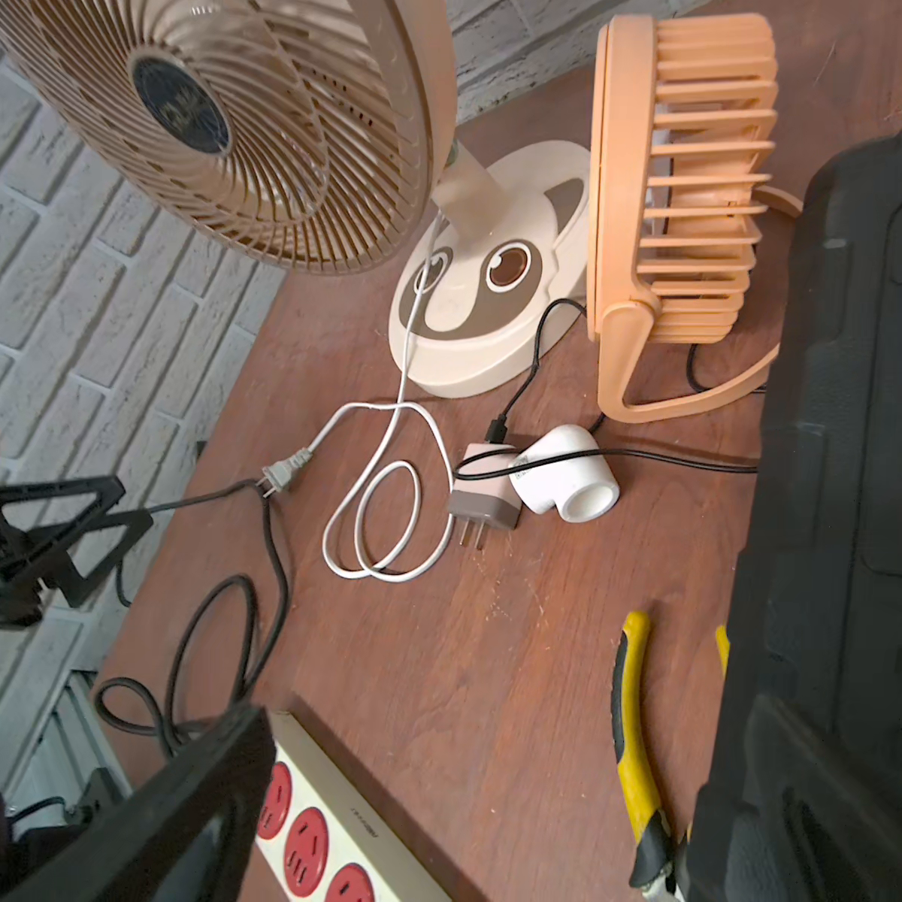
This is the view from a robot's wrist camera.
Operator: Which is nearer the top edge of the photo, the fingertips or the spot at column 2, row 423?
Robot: the spot at column 2, row 423
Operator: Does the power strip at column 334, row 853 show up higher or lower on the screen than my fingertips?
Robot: lower
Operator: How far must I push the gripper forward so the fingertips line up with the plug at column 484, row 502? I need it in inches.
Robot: 7.5
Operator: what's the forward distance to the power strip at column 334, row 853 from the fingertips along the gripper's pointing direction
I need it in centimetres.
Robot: 8.6
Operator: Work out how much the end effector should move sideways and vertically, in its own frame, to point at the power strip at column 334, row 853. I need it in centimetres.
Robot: left by 9.6; down by 21.3
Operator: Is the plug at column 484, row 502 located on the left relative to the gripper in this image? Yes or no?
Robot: yes
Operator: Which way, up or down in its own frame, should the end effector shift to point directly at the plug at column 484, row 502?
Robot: down
